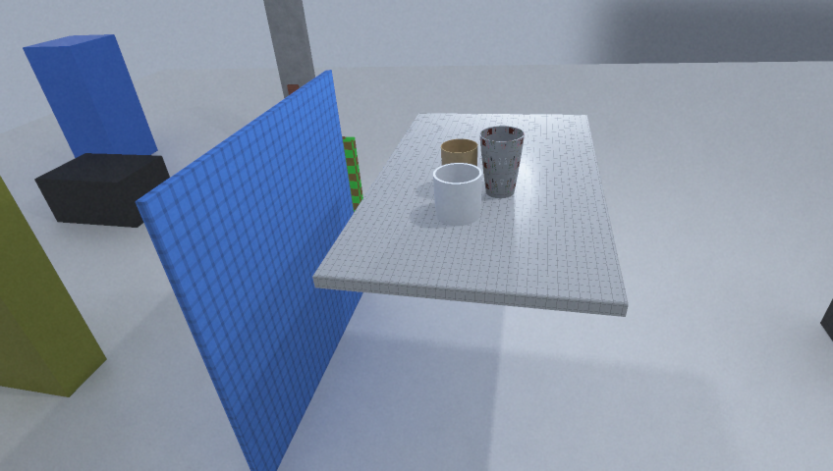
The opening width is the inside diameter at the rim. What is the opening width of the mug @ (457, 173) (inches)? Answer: 4 inches
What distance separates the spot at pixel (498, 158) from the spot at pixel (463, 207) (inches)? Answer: 6 inches
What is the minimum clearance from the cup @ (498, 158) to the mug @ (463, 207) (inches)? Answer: 1 inch
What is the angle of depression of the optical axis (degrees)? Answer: 32°
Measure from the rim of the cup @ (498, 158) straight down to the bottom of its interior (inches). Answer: 5 inches
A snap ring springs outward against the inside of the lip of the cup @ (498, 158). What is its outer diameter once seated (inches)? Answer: 4 inches
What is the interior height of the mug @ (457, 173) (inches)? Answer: 4 inches
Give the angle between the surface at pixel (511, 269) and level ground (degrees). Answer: 0°
